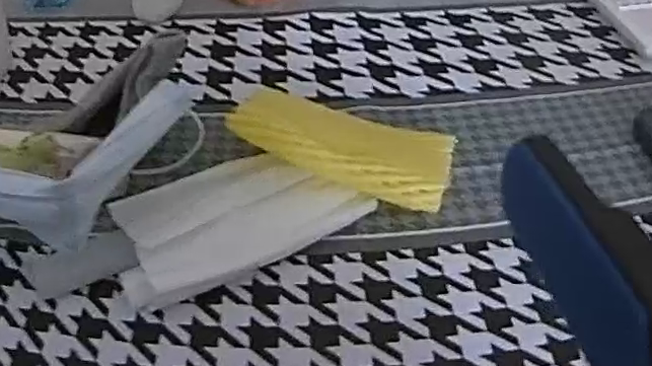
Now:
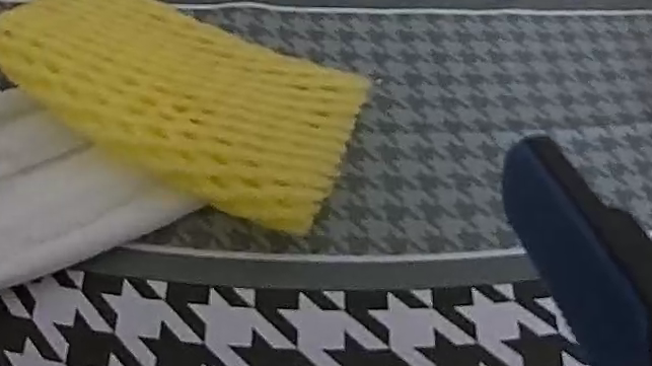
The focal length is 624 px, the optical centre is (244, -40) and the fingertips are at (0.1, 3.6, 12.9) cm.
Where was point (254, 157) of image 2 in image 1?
[404, 179]
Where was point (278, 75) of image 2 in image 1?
[403, 137]
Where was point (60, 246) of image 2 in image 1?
[294, 238]
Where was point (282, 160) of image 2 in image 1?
[419, 174]
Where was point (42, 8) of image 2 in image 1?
[254, 107]
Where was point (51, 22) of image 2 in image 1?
[265, 114]
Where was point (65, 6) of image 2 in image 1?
[268, 106]
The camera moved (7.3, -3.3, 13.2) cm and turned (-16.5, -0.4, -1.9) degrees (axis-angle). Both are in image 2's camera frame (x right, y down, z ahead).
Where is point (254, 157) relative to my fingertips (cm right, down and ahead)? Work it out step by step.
Same point in image 1: (404, 179)
Lens distortion: too large to triangulate
Depth by eye ≈ 16.4 cm
Right of the camera ≈ 0.3 cm
Down from the camera ≈ 5.4 cm
Offset = (right, down, depth) − fingertips = (0.3, 5.4, 16.4) − (0.1, 3.6, 12.9) = (0.2, 1.8, 3.5) cm
Between the fingers? no
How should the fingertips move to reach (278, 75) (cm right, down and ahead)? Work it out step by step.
Same point in image 1: (403, 137)
Lens distortion: too large to triangulate
Depth by eye ≈ 19.3 cm
Right of the camera = (x − centre x) × depth ÷ focal length = (278 − 244) × 19.3 ÷ 624 = 1.1 cm
Down from the camera = (y − centre y) × depth ÷ focal length = (75 − (-40)) × 19.3 ÷ 624 = 3.6 cm
Offset = (right, down, depth) − fingertips = (1.1, 3.6, 19.3) − (0.1, 3.6, 12.9) = (1.0, 0.0, 6.4) cm
Between the fingers? no
